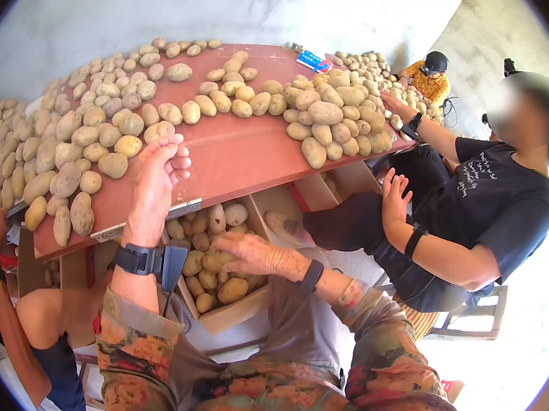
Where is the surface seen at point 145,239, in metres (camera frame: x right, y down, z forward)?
(-0.156, 0.043, 0.219)

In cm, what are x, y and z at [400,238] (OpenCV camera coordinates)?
(27.2, 7.4, 39.6)

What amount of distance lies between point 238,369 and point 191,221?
0.437 metres

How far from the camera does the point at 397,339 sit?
0.687 feet

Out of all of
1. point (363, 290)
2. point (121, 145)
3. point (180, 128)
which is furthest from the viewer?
point (180, 128)

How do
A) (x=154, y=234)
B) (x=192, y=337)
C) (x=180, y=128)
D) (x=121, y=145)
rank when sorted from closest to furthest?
1. (x=154, y=234)
2. (x=121, y=145)
3. (x=180, y=128)
4. (x=192, y=337)

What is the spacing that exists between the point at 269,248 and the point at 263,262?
29mm

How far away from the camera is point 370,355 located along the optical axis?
8.92 inches

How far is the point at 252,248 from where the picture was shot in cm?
35.8

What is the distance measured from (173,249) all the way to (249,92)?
49.0 centimetres

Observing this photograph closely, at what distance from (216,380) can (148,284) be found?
0.243 metres

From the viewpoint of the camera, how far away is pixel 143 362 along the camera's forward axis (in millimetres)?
173

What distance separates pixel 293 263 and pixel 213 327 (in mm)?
351

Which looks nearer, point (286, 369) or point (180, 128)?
point (286, 369)

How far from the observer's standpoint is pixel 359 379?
7.53 inches

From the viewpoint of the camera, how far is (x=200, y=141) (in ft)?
1.583

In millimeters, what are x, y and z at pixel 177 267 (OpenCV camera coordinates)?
(-126, 82, 248)

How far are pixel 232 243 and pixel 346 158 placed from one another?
0.423 metres

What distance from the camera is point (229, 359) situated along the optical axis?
0.578 metres

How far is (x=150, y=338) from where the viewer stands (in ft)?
0.651

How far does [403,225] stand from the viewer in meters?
0.398

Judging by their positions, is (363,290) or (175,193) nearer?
(363,290)

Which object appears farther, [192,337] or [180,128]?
[192,337]
